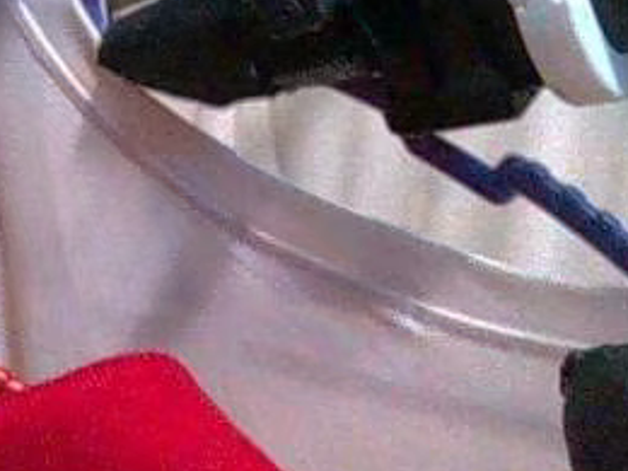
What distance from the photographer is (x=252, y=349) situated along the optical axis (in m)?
0.260

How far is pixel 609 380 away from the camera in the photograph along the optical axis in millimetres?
94

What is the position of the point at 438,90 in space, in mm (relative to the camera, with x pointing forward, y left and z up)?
(213, -25, 30)

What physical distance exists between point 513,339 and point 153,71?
107mm

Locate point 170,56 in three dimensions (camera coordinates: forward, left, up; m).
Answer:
(0.238, 0.035, 0.043)

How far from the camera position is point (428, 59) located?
20.8 cm

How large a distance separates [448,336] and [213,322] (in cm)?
6.8

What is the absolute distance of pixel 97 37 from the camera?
26.2 cm

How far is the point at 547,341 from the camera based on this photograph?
20.8cm

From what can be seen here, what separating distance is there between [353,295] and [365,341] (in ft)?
0.040

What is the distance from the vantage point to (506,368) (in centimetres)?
22.4

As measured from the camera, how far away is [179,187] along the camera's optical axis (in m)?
0.260

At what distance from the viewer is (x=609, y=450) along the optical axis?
9.4cm

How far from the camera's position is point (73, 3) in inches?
10.38

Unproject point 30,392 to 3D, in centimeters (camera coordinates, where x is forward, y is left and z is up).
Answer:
(14.1, 4.2, -2.3)
